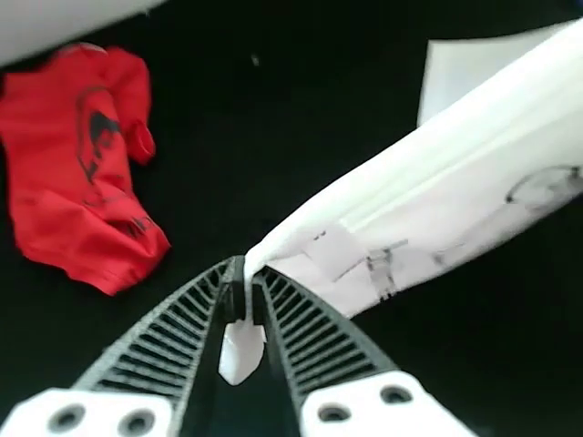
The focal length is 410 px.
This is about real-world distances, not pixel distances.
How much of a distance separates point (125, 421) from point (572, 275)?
342 mm

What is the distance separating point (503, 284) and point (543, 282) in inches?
1.08

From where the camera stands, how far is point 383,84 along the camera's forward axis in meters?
0.422

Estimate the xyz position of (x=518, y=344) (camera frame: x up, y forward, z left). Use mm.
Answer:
(-96, 302, -172)

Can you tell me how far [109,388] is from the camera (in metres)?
0.079

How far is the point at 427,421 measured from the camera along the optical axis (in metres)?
0.071

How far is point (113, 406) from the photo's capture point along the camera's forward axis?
0.234ft

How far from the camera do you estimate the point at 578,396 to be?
27.6 centimetres

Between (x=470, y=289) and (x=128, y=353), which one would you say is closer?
(x=128, y=353)

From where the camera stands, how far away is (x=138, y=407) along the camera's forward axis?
0.071 meters

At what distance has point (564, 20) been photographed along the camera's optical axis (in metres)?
0.399

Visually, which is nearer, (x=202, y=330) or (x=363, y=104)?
(x=202, y=330)

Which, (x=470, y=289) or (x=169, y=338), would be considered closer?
(x=169, y=338)

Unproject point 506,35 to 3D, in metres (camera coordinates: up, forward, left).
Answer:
(0.175, 0.408, -0.222)

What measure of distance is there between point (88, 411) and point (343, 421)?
0.044 meters

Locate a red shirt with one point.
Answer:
[77, 164]

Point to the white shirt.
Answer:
(437,201)

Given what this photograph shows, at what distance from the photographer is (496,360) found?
30.2 cm

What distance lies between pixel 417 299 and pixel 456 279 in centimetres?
3.5
